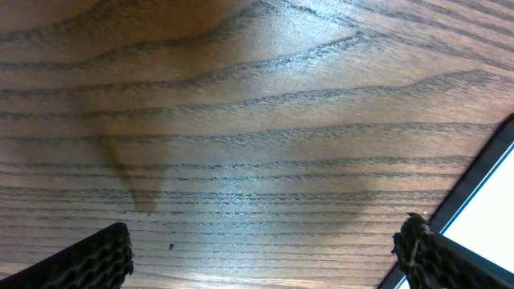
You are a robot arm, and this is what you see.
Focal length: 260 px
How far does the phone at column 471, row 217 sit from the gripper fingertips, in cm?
I'd put it at 10.8 cm.
